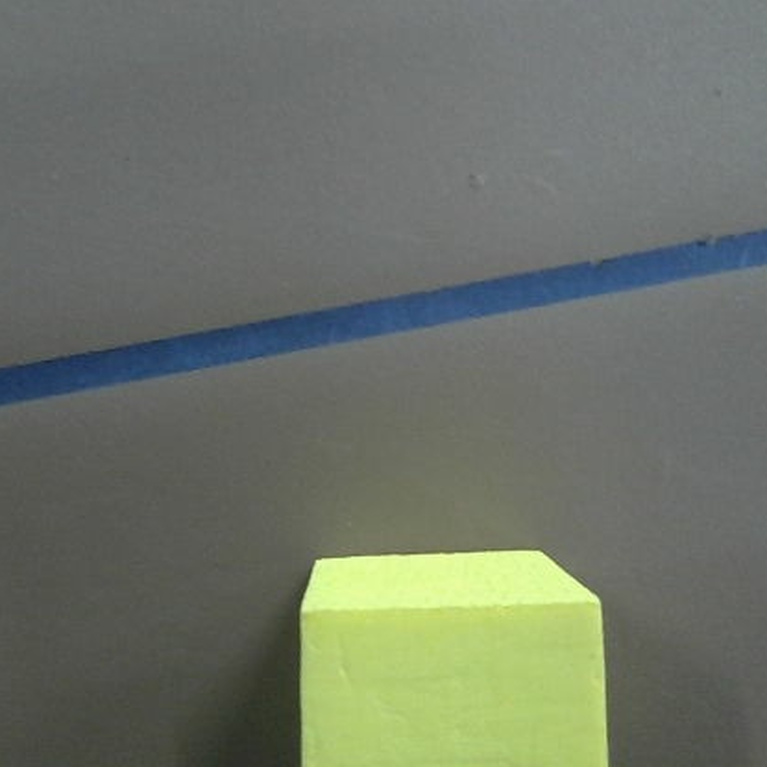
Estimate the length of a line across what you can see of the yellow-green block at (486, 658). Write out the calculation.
Physical size ~ 5.8 cm
Edge pixels: (302, 658), (601, 658)
Apparent size = 601 - 302 = 299 px
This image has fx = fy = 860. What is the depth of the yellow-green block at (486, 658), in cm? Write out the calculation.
Distance from the camera = focal length * physical size / apparent size = 860 * 5.8 / 299 = 16.7 cm
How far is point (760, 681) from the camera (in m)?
0.229
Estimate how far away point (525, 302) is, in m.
0.234
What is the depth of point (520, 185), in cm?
23.6
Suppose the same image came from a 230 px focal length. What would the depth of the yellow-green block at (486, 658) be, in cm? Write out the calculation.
Distance from the camera = focal length * physical size / apparent size = 230 * 5.8 / 299 = 4.5 cm
